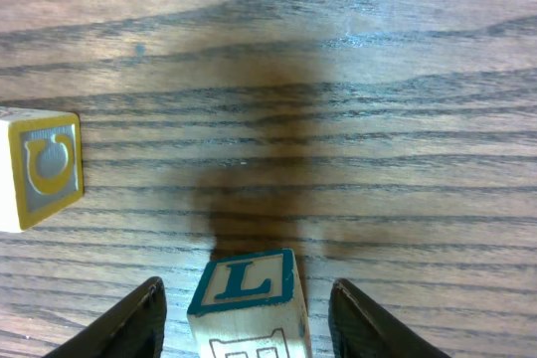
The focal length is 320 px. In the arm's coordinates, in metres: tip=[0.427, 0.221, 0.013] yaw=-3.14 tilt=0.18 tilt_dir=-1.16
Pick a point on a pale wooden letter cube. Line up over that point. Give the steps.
Pale wooden letter cube: pixel (6, 177)
Where the gripper would land: (244, 296)
Offset right in the image ~ -0.059 m
Offset up in the image ~ 0.037 m
Image right, in the arm's axes = (cos(yaw), sin(yaw)) = (cos(-3.14), sin(-3.14)) = (-1.000, -0.002)
Image up, in the arm's axes = (-sin(yaw), cos(yaw)) = (0.002, -1.000)
Move = offset right * image right + offset up * image up = -0.059 * (-1.000, -0.002) + 0.037 * (0.002, -1.000) = (0.059, -0.037) m
Goal = tip + move = (0.427, 0.221) + (0.059, -0.037) = (0.486, 0.184) m
Distance to move = sqrt(0.059**2 + (-0.037)**2) = 0.070 m
Already lined up (within 0.02 m)? 0.070 >= 0.02, so no
